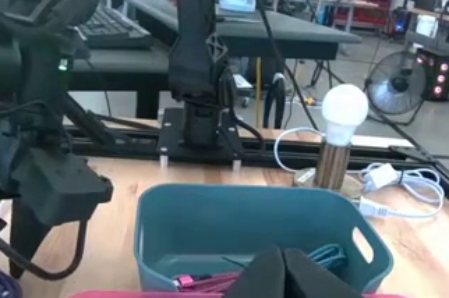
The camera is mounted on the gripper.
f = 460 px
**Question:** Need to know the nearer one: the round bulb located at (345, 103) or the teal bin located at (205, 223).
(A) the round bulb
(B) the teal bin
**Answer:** (B)

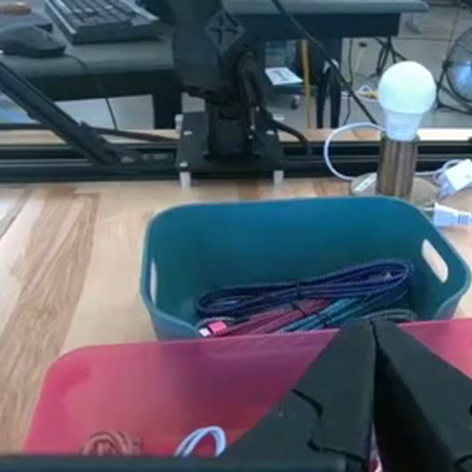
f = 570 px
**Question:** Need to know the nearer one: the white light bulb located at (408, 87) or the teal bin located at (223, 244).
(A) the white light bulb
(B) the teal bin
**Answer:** (B)

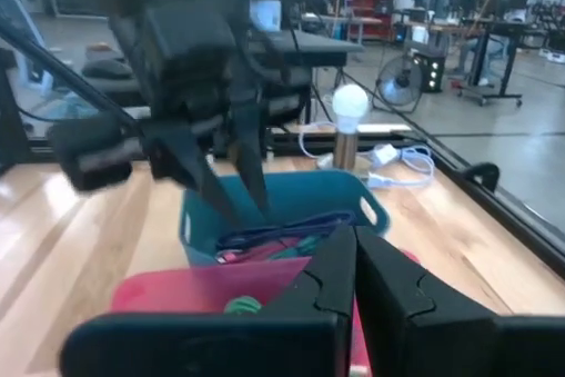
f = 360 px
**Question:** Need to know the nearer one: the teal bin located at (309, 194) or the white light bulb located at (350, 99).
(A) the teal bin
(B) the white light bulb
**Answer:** (A)

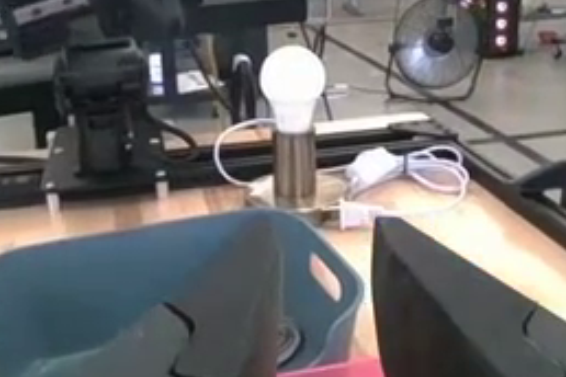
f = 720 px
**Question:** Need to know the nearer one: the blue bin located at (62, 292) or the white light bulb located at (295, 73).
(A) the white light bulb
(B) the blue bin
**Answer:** (B)

